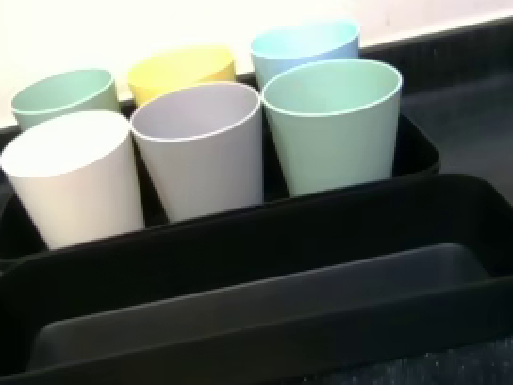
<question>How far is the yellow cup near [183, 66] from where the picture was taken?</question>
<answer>0.491 m</answer>
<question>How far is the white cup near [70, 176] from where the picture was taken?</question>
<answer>0.351 m</answer>
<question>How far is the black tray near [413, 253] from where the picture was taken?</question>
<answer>0.362 m</answer>
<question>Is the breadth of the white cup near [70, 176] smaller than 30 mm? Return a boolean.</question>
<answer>false</answer>
